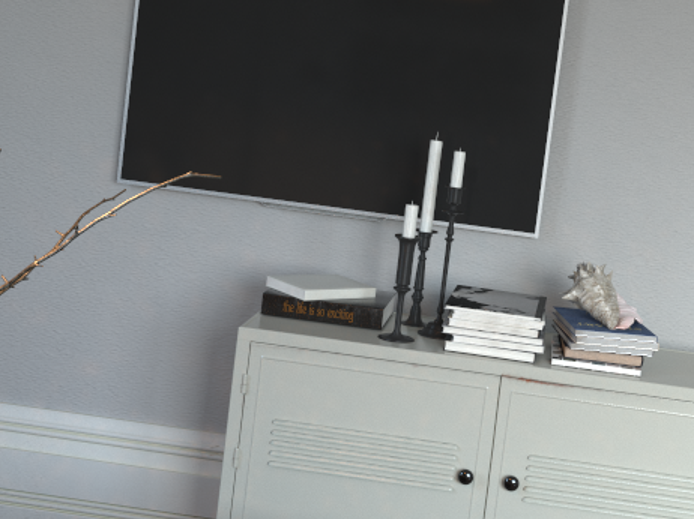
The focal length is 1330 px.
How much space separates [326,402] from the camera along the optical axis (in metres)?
2.90

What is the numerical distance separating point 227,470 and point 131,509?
0.67 m

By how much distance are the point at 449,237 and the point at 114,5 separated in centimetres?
108

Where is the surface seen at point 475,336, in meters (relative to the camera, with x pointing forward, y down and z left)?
(2.87, 0.17, -0.28)

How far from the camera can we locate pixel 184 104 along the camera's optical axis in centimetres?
335

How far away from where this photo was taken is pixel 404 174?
3.29m

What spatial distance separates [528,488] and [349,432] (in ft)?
1.31

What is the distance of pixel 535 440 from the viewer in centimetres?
284

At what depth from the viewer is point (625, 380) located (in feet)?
9.16

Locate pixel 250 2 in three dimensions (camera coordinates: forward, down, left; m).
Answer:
(3.29, -0.63, 0.24)

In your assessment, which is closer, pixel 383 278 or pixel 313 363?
pixel 313 363

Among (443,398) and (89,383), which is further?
(89,383)

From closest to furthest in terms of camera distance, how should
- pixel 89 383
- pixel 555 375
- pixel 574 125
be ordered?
pixel 555 375, pixel 574 125, pixel 89 383

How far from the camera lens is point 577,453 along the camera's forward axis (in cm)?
283

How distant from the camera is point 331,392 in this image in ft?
9.51

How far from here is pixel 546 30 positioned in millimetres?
3180

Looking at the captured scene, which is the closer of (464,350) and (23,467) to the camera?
(464,350)

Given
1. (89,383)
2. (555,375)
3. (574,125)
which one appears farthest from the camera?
(89,383)

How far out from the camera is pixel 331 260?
11.1 feet

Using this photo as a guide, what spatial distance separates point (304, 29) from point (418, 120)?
0.36 metres

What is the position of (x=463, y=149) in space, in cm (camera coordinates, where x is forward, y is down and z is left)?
(325, -27, -29)

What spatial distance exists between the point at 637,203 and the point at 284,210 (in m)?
0.88

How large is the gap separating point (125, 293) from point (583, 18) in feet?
4.44
